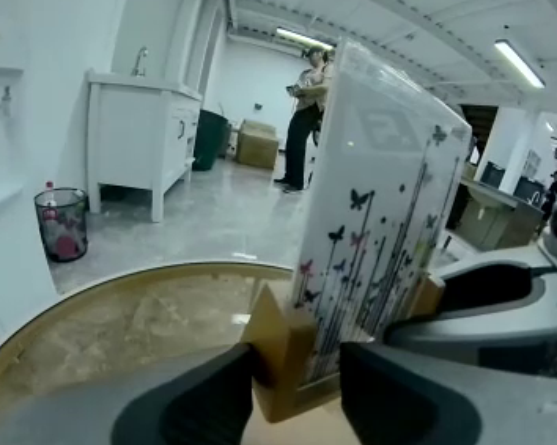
Checking: how far is the spot at (183, 96) from my camera right now?
A: 8.9 ft
B: 38.8 ft
C: 18.5 ft
D: 4.2 ft
Answer: D: 4.2 ft
Between the spot at (128, 77) and the spot at (205, 220), what's closest to the camera?
A: the spot at (205, 220)
B: the spot at (128, 77)
Answer: B: the spot at (128, 77)
Depth estimate for the spot at (365, 10), please.
A: 2.4 ft
B: 1.2 ft
C: 4.7 ft
D: 9.3 ft
Answer: D: 9.3 ft
Which is at a greater distance from the camera, the spot at (243, 293) or the spot at (219, 186)?
A: the spot at (243, 293)
B: the spot at (219, 186)
Answer: B: the spot at (219, 186)
